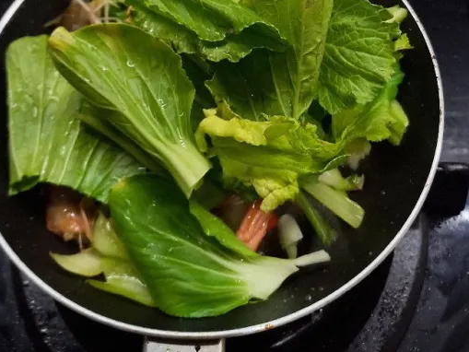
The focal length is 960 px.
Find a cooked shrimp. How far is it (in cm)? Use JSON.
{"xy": [68, 215], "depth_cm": 54.8}
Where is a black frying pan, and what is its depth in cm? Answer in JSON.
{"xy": [382, 163], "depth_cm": 56.2}
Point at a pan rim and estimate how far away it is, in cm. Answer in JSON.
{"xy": [152, 330], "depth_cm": 48.1}
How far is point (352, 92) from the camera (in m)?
0.52
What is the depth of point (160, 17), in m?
0.52
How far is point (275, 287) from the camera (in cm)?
51.0
